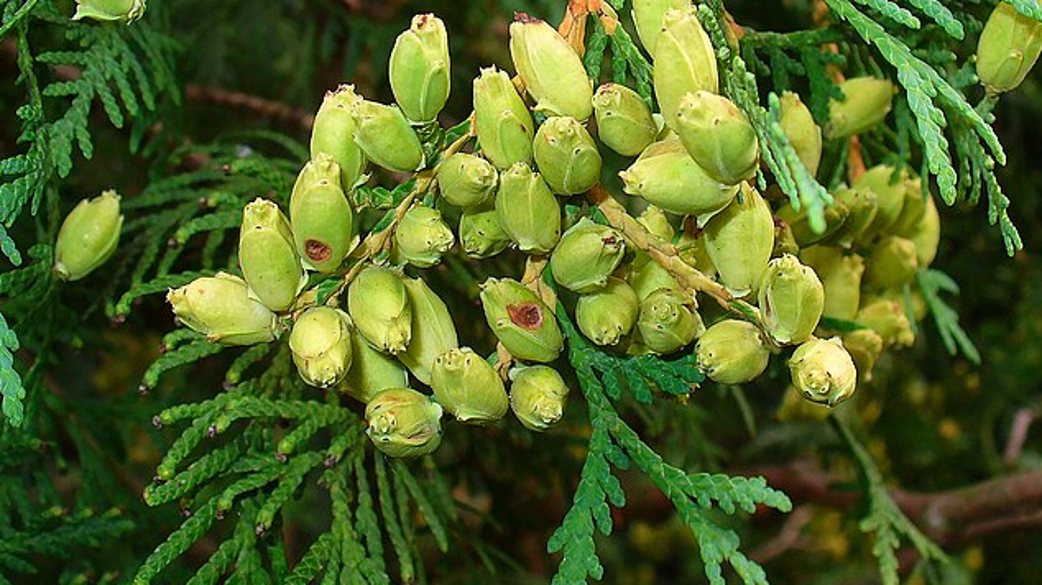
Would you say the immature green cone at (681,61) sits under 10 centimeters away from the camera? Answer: no
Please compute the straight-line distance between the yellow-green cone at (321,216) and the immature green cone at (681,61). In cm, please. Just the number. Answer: 3.7
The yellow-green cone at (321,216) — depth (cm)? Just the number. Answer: 17.2
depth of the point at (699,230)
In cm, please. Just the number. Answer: 18.0
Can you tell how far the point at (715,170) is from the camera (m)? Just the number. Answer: 0.164
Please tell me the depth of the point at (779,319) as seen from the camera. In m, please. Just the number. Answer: 0.171
